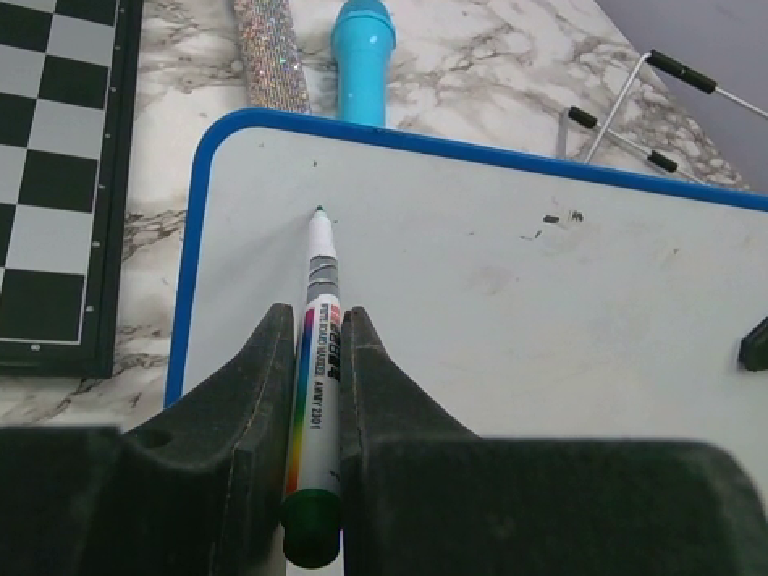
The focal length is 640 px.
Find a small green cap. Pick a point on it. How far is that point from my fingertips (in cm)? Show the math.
Where the fingertips would meet: at (321, 324), depth ≈ 14.9 cm
Small green cap: at (309, 512), depth ≈ 8.8 cm
Ahead = object depth - fingertip depth = 8.8 - 14.9 = -6.1 cm
Right of the fingertips ≈ 0.1 cm
Down from the fingertips ≈ 1.9 cm
Total distance = √(ahead² + right² + down²) = √((-6.1)² + 0.1² + 1.9²) = 6.4 cm
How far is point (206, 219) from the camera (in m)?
0.215
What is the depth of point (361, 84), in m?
0.438
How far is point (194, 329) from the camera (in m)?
0.224
